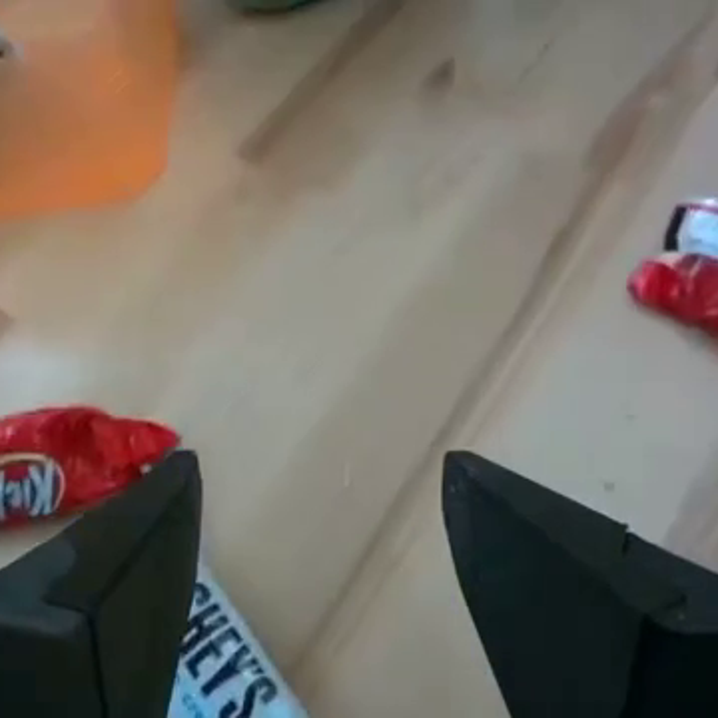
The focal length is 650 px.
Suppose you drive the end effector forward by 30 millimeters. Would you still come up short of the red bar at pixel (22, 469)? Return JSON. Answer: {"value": true}
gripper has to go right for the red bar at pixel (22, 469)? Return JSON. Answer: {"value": false}
